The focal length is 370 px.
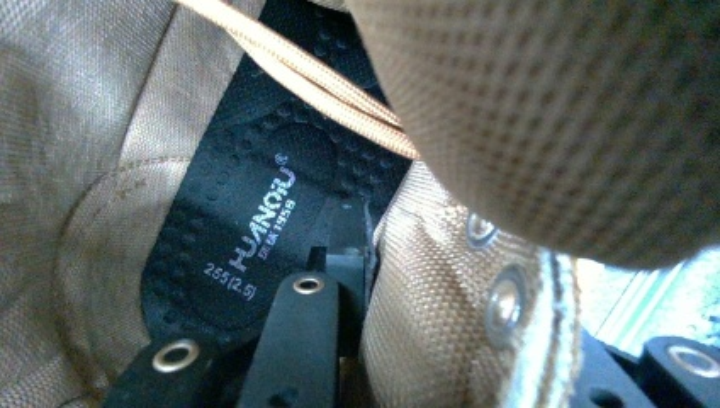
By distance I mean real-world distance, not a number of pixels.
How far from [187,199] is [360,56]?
0.077 meters

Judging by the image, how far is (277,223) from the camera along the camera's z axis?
5.11 inches

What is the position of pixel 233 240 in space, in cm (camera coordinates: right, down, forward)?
(-4.4, 1.3, 12.8)

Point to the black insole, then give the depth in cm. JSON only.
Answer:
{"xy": [247, 230], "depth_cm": 12.8}

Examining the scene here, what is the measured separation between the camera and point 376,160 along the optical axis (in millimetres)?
133

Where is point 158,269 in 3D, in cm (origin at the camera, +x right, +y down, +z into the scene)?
(-6.7, 2.2, 12.4)

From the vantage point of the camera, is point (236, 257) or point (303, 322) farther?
point (236, 257)

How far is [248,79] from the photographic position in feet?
0.388

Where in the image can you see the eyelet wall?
(442, 288)

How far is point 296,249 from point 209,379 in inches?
2.95

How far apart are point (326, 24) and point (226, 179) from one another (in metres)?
0.061

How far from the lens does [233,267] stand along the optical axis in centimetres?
12.9

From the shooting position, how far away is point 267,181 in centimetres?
12.8

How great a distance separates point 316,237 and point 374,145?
3.9 cm

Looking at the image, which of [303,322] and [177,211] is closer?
[303,322]

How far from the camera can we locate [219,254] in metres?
0.128

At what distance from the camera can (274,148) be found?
0.419ft

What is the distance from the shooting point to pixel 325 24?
12.1cm
